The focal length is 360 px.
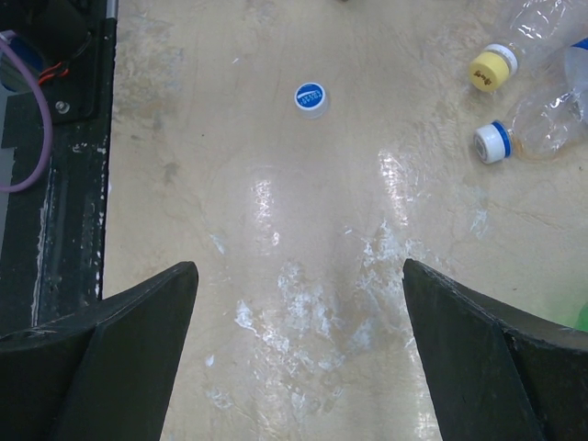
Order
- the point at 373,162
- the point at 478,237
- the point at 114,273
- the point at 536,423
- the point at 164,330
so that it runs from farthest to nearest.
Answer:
the point at 114,273 → the point at 373,162 → the point at 478,237 → the point at 164,330 → the point at 536,423

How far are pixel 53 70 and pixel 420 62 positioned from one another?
394 mm

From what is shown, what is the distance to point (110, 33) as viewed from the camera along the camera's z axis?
16.13 inches

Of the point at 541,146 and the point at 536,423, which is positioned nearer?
the point at 536,423

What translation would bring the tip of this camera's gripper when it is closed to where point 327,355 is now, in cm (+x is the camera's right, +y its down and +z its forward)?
(2.3, 8.6, 14.1)

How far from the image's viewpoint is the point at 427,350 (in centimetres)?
12.1

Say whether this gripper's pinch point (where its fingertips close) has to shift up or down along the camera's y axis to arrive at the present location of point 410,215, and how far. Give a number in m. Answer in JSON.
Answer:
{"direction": "up", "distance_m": 0.027}

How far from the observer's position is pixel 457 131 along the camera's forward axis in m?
0.313

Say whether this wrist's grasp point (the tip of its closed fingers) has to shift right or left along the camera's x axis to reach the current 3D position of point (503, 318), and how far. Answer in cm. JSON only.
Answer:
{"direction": "right", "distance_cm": 5.0}

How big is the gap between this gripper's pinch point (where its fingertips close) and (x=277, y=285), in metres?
0.166

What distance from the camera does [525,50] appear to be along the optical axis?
0.900 ft

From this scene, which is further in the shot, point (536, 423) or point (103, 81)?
point (103, 81)

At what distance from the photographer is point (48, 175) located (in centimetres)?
37.5

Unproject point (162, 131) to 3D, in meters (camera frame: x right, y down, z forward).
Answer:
(-0.143, -0.097, 0.369)

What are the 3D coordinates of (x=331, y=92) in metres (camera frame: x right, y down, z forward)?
(0.029, -0.128, 0.345)

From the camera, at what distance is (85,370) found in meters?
0.075

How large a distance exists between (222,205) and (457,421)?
0.276m

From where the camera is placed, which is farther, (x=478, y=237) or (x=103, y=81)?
(x=103, y=81)

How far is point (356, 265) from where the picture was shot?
0.303 metres

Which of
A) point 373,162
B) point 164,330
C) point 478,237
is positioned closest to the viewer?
point 164,330

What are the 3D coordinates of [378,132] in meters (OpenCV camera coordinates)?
(0.070, -0.084, 0.326)

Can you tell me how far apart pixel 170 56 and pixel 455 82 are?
29.5 cm

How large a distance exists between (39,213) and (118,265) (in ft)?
0.359

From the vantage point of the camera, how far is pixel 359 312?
29.4 centimetres

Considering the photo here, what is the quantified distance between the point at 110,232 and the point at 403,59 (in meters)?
0.328

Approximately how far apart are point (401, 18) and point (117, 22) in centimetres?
32.1

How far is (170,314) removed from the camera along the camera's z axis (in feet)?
0.401
